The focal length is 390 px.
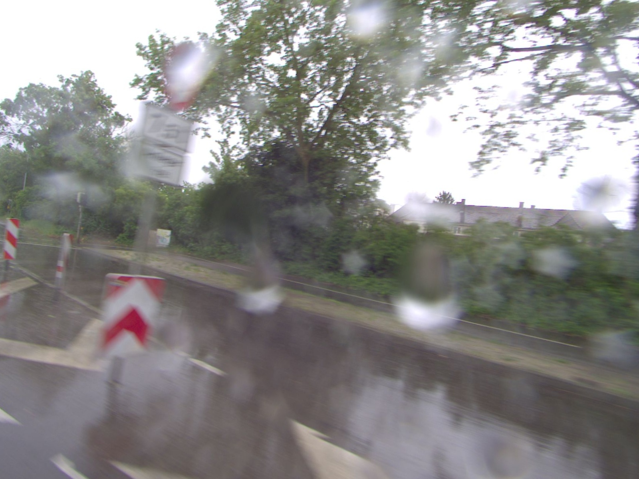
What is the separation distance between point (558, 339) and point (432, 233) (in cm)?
545

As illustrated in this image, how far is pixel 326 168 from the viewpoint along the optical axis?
1884cm

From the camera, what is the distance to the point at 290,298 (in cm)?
1141

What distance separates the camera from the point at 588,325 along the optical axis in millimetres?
10276

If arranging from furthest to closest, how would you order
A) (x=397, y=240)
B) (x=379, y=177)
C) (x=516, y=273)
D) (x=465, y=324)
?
(x=379, y=177) > (x=397, y=240) > (x=516, y=273) > (x=465, y=324)

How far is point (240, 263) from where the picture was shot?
853 inches

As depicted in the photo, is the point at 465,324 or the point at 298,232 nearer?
the point at 465,324

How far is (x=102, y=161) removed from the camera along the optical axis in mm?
3432

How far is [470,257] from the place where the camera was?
1282 cm

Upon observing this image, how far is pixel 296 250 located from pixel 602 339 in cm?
1286

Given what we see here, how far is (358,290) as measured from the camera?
15342 millimetres

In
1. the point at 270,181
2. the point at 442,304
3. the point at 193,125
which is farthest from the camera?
the point at 270,181

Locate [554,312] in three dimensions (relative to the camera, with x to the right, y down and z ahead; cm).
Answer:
(640, 192, 1096)

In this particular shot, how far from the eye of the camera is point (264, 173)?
64.1ft

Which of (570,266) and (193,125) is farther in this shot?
(570,266)

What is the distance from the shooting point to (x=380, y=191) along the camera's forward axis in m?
18.2

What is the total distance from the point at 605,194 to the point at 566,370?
8.26 metres

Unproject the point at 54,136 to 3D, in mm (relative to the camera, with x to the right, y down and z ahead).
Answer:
(-20898, -7814, 30422)

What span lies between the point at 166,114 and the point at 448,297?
11560mm

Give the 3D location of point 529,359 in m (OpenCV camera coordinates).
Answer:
(3.80, 2.10, 7.25)

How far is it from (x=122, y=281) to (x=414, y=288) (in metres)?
11.6

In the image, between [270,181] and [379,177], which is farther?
[270,181]

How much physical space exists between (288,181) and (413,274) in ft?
27.8
